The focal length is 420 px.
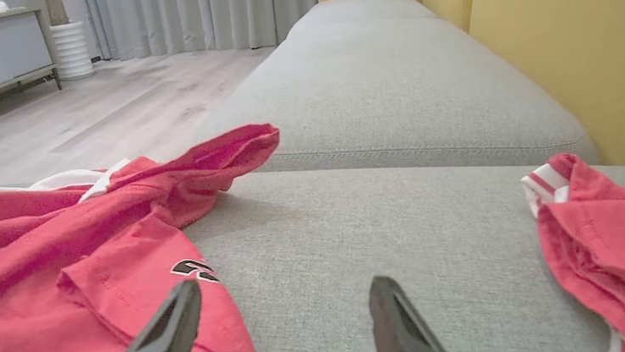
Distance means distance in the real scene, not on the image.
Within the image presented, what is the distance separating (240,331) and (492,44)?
1158mm

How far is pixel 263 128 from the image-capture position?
0.293 meters

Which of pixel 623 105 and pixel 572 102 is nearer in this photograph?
pixel 623 105

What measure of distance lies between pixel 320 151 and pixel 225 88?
6.407 feet

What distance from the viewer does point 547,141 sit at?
51.9cm

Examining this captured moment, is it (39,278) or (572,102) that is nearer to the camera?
(39,278)

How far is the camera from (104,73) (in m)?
3.162

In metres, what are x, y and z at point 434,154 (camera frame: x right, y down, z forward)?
(0.143, -0.023, 0.520)

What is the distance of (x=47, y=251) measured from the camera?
21.8cm

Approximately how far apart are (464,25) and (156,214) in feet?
4.765

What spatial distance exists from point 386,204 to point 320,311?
0.411ft

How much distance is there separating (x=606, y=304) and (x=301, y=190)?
0.215 m

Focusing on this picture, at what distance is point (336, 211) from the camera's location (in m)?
0.296

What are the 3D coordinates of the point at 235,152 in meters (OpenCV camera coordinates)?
(-0.053, -0.016, 0.292)

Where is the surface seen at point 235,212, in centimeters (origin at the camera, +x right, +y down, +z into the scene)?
(-5.6, 2.6, 30.0)

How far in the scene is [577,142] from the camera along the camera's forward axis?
526 mm

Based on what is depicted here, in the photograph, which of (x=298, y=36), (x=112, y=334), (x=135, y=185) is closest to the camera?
(x=112, y=334)

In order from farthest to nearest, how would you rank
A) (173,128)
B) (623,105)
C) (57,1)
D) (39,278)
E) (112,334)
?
1. (57,1)
2. (173,128)
3. (623,105)
4. (39,278)
5. (112,334)

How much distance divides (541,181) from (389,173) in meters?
0.125

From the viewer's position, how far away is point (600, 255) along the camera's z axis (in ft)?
0.629

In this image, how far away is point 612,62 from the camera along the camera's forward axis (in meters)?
0.572

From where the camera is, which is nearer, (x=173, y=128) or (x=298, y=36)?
(x=298, y=36)

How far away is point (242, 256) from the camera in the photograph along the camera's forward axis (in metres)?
0.245
